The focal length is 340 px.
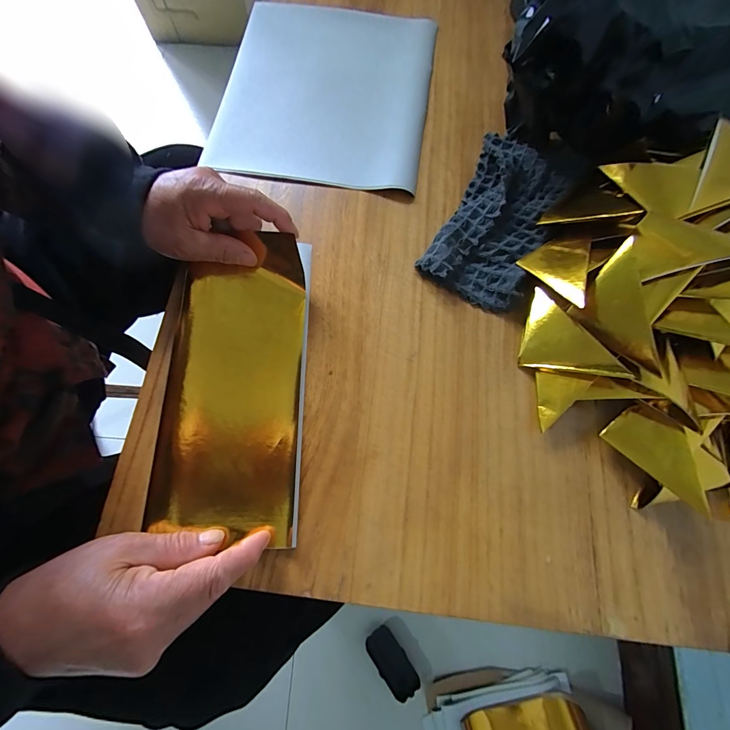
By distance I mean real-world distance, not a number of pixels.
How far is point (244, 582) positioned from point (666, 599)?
0.970 ft

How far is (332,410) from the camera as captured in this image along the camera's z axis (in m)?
0.270

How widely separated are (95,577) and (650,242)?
41.1 centimetres

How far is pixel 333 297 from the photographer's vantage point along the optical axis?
11.75 inches

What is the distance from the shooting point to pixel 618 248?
257 mm

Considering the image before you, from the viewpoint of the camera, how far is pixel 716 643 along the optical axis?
0.750ft

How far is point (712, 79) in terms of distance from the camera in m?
0.276

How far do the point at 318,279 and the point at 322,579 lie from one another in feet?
0.773

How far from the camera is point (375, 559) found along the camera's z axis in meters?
0.239

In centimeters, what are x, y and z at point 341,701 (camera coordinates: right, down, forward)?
(-4.0, 58.9, 58.9)

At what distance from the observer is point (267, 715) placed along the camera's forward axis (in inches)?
24.38

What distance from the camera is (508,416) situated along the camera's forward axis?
0.889 feet

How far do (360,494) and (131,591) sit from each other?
142 millimetres

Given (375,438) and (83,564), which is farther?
(375,438)

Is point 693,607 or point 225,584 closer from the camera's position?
point 225,584

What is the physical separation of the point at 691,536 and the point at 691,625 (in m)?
0.058

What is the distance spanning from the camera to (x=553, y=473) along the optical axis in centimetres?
26.0

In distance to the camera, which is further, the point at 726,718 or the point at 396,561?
the point at 726,718

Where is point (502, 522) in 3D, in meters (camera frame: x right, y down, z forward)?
(0.102, 0.117, 0.248)

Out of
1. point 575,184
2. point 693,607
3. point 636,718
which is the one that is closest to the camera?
point 693,607

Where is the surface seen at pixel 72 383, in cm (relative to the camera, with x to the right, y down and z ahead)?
(-26.1, 1.7, 30.3)

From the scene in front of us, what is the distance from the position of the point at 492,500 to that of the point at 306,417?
15.5 centimetres

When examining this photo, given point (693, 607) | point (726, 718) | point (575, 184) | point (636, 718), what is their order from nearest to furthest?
point (693, 607) → point (575, 184) → point (726, 718) → point (636, 718)
